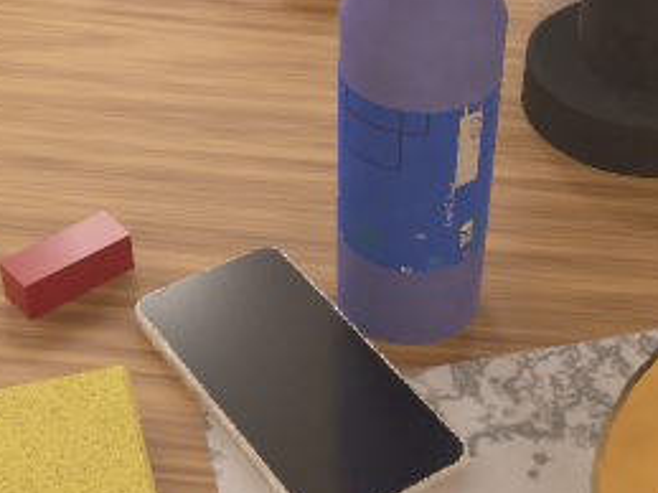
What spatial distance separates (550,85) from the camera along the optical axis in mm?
645

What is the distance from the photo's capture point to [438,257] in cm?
53.5

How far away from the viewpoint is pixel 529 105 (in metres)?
0.67

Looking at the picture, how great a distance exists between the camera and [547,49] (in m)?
0.66

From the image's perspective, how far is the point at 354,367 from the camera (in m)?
0.54
